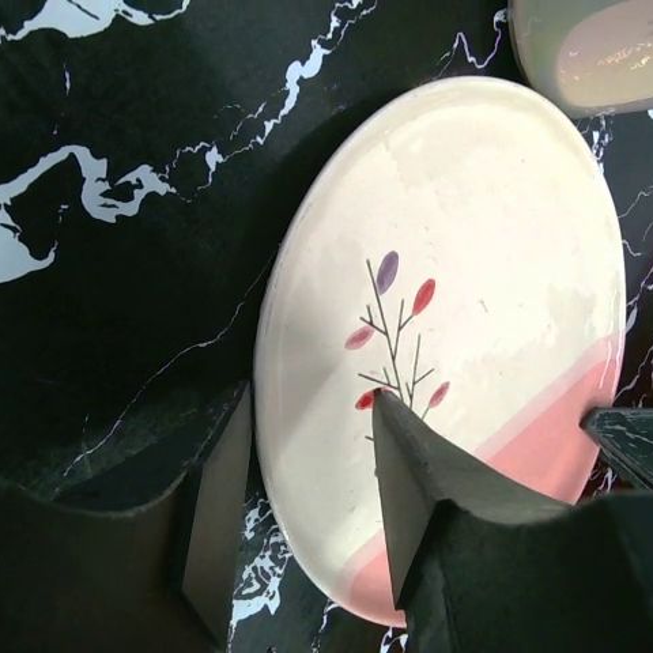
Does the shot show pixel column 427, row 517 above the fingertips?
no
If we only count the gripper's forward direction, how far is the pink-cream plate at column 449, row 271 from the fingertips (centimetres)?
approximately 6.2 cm
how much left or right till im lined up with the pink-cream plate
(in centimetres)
right 4.8 cm
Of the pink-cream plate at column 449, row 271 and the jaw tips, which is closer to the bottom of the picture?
the jaw tips
